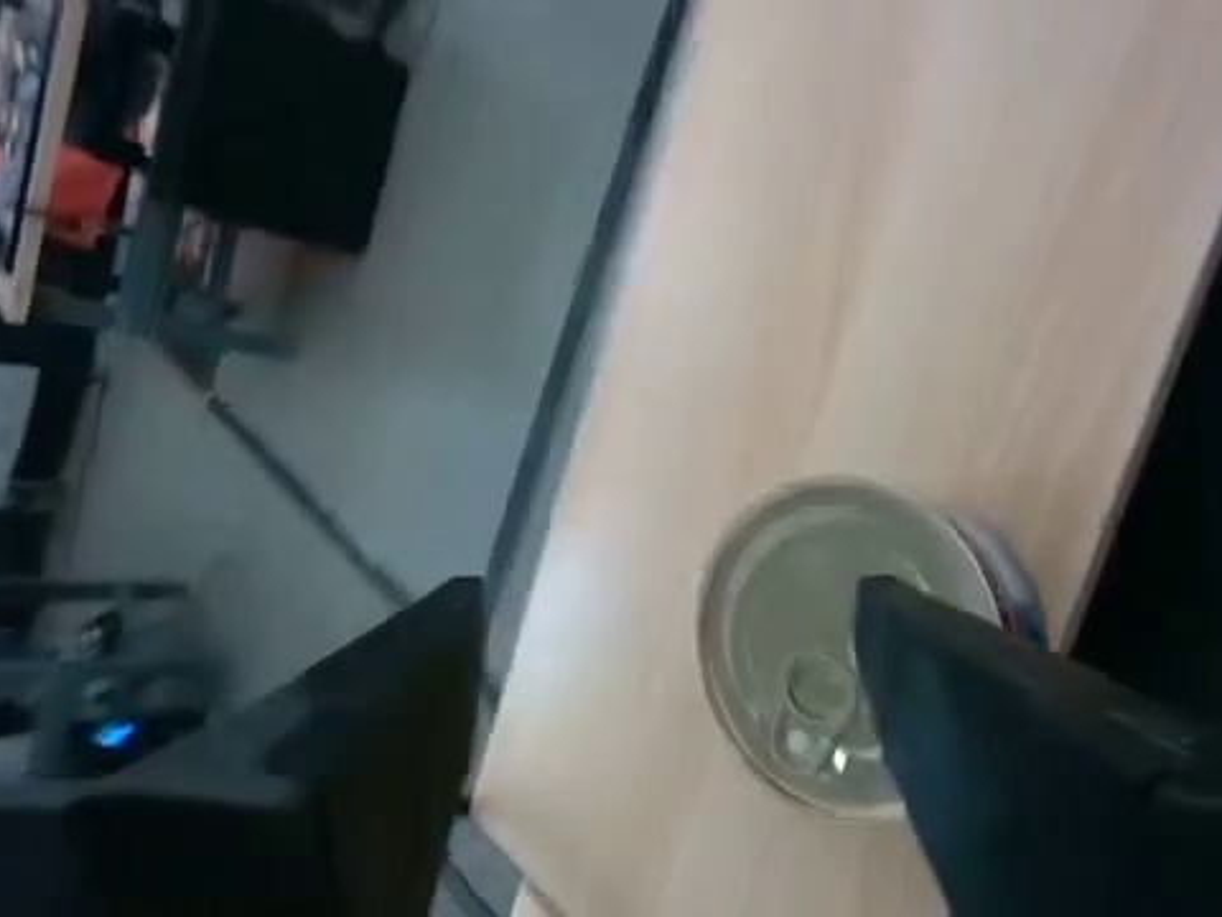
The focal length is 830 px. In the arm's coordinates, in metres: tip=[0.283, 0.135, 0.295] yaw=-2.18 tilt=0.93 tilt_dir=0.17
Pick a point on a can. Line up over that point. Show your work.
Can: pixel (836, 531)
Where the gripper would land: (1155, 653)
Gap right in the picture: about -0.034 m
Gap up in the picture: about 0.029 m
Picture right, in the arm's axes = (cos(yaw), sin(yaw)) = (cos(-2.18), sin(-2.18)) = (-0.572, -0.820)
Picture up, in the arm's axes = (-sin(yaw), cos(yaw)) = (0.820, -0.572)
Move = gap right * picture right + gap up * picture up = -0.034 * (-0.572, -0.820) + 0.029 * (0.820, -0.572) = (0.043, 0.011) m
New position = tip + move = (0.283, 0.135) + (0.043, 0.011) = (0.326, 0.146) m
Length of the move = sqrt(0.043^2 + 0.011^2) = 0.044 m
Lined up already (within 0.02 m)? 0.044 >= 0.02, so no
